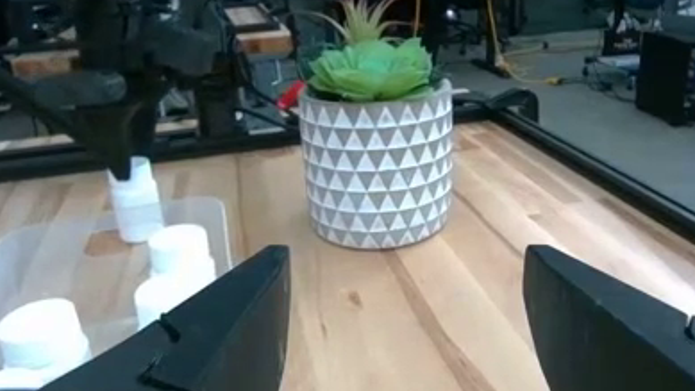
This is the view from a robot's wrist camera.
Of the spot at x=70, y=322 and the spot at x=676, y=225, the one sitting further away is the spot at x=676, y=225.
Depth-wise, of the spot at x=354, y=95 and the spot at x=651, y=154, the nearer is the spot at x=354, y=95.
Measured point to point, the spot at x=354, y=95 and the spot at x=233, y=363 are 390 mm apart.
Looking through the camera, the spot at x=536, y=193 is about 574 mm away.
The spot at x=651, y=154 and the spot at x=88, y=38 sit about 2941 mm from each other.
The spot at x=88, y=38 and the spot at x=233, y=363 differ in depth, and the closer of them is the spot at x=233, y=363.
